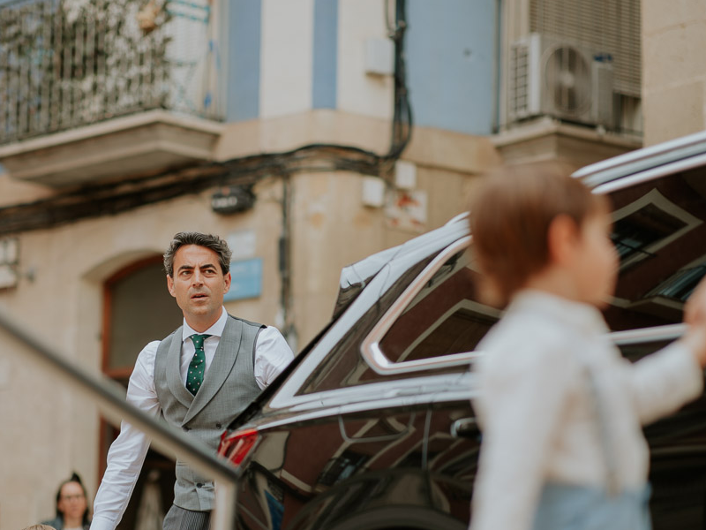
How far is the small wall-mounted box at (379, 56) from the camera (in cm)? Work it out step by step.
Opposite edges: (379, 37), (379, 75)
True span ≈ 32.1 cm
Apparent span = 75 - 37 = 38 px
Focal length ≈ 1370 px
Depth = focal length · true span / apparent span = 1370 · 32.1 / 38 = 1157.3 cm
